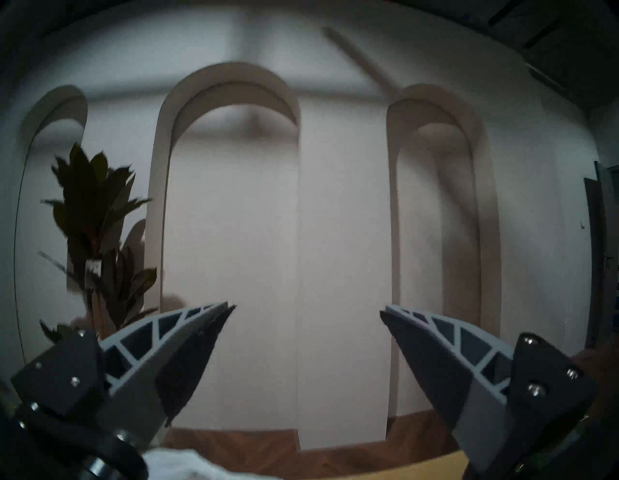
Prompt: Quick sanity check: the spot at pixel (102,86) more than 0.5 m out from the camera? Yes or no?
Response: yes

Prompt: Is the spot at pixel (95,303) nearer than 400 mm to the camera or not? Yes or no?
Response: no

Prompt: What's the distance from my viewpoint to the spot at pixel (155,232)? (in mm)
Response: about 1228 mm

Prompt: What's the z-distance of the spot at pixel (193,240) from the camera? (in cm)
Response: about 134.2 cm

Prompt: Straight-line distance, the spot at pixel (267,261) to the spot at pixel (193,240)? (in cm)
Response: about 44.8 cm

